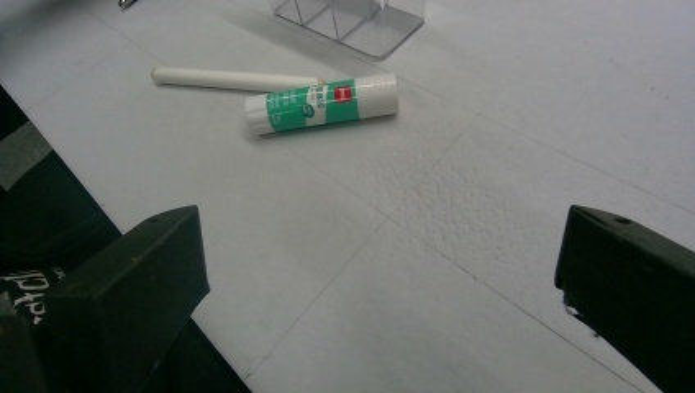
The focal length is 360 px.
> Would the glue stick near (358, 99) make it through a 5.5cm-wide passage?
yep
> If I'm looking through this camera, how far away is the glue stick near (358, 99), in cm? Digits only.
21.7
> What distance separates the white stick near (223, 79) from the camera, in cm? Digits only.
26.6
> What is the real-world size of the glue stick near (358, 99) at its longest, in cm? Digits only.
9.5
